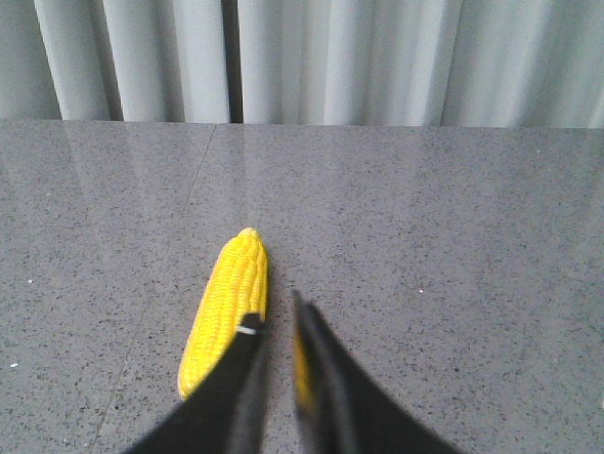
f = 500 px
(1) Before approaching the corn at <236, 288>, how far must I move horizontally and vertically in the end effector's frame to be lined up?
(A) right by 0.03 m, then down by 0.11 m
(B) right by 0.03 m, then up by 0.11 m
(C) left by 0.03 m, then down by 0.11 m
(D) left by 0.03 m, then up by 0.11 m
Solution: C
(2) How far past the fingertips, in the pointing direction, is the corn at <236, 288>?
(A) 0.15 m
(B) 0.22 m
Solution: B
